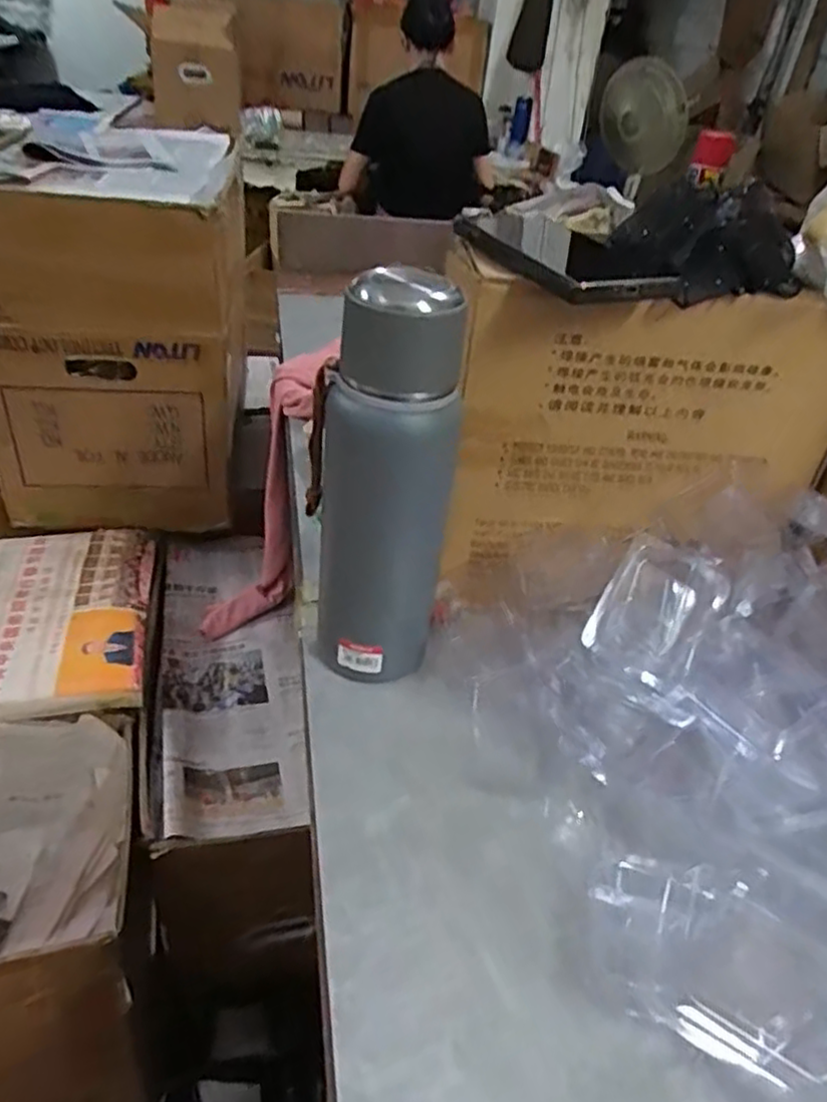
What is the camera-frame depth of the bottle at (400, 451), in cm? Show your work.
Opposite edges: (411, 267), (365, 683)
Physical size across the line of sight ~ 26.6 cm
Apparent size = sqrt((411 - 365)**2 + (683 - 267)**2) = 419 px
Focal length ~ 710 px
Distance from the camera = focal length * physical size / apparent size = 710 * 26.6 / 419 = 45.1 cm
